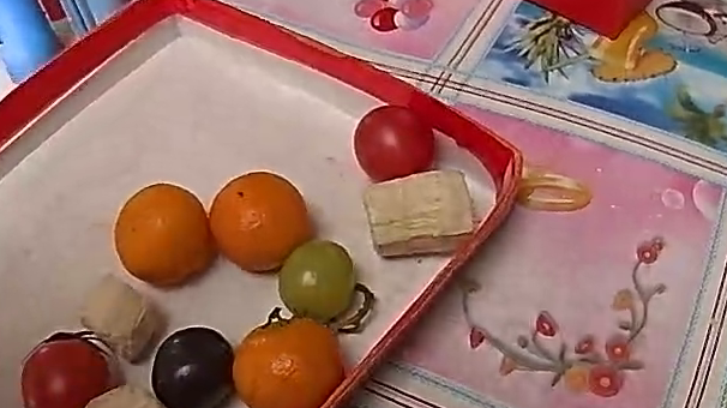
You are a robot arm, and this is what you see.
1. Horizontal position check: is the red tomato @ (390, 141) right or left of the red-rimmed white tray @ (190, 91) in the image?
right
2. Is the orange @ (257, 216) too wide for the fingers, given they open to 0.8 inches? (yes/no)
Yes
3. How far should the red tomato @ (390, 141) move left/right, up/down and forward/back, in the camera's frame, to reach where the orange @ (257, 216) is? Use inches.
left 1.9; down 1.2; back 0.6
